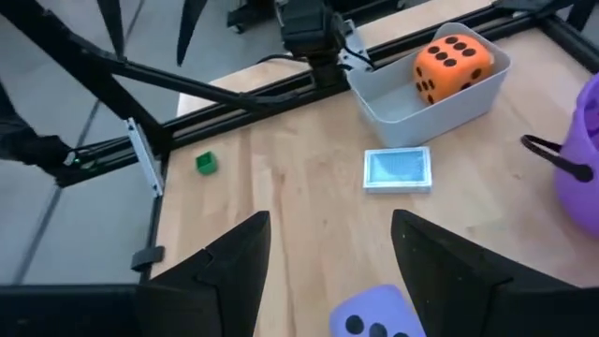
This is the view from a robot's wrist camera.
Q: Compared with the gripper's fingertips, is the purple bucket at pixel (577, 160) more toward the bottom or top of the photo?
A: The purple bucket at pixel (577, 160) is closer to the top edge than the gripper's fingertips.
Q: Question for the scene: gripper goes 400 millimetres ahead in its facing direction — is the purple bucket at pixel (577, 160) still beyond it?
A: No.
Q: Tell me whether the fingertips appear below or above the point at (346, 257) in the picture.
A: The fingertips appear above the point at (346, 257) in the picture.
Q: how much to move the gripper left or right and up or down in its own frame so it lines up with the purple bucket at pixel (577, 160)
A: Move 0.241 metres right and 0.032 metres down.
